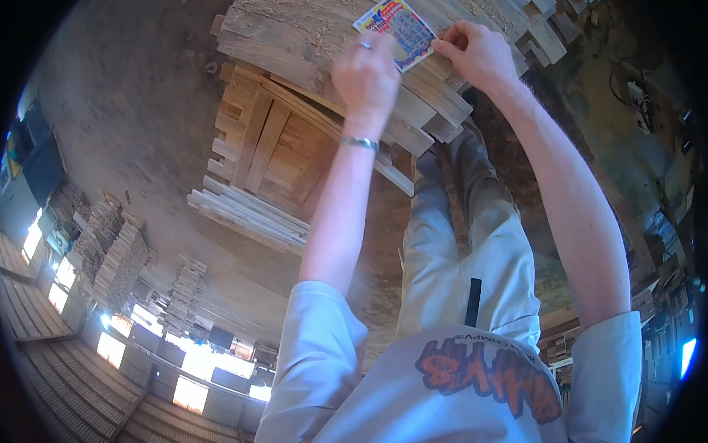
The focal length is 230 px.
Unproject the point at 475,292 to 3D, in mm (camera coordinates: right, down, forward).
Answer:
(238, 135, 396)

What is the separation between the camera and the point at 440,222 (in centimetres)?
63.2

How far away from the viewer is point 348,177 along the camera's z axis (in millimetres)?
282

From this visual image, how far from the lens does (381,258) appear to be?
1642mm

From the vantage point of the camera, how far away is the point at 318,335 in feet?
0.721

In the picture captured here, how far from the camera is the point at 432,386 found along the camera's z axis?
159mm

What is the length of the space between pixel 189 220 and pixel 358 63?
2.273 meters

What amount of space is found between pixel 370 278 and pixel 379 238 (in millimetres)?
511

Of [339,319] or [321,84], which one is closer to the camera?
[339,319]

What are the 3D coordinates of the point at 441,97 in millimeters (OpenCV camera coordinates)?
(134, -192, 307)

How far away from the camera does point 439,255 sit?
540 mm

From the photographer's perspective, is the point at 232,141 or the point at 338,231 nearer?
the point at 338,231

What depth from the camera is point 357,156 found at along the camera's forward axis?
0.283 m

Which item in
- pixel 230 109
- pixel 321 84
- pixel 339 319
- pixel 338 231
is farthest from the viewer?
pixel 230 109

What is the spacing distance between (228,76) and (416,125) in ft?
1.444

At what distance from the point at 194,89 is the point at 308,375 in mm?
1333

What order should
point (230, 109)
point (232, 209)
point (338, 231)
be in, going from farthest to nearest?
point (232, 209)
point (230, 109)
point (338, 231)

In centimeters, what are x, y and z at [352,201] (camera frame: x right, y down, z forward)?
(-0.1, -2.5, 28.7)

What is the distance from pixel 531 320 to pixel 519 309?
0.039m

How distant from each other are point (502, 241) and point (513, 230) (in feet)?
0.151

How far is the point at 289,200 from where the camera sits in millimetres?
694

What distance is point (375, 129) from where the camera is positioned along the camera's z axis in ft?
0.947
